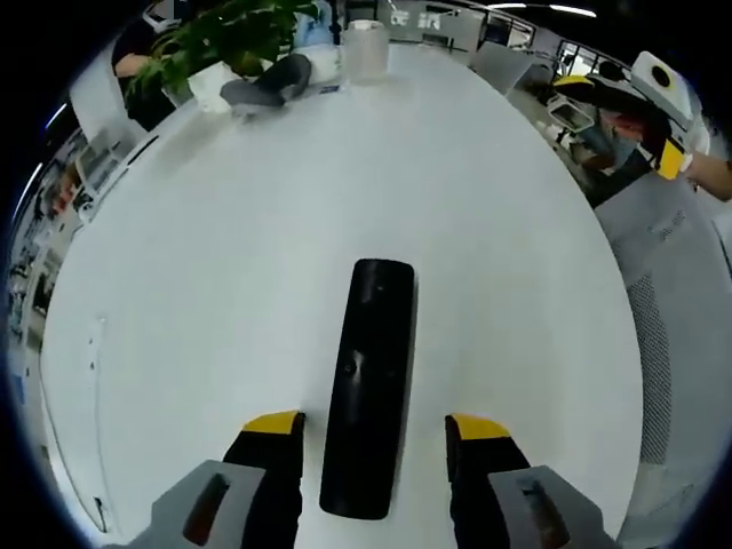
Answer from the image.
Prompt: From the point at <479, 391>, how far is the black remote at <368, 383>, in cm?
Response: Roughly 7.0 centimetres.

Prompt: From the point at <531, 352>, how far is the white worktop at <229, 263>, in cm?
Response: Roughly 23.3 centimetres.

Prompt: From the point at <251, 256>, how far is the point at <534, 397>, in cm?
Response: Roughly 22.8 centimetres.

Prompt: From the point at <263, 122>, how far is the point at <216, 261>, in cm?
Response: Roughly 25.4 centimetres.

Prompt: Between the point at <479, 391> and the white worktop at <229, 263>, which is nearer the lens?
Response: The point at <479, 391> is nearer the lens.

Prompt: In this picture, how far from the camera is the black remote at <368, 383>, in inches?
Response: Estimated at 4.5 inches.

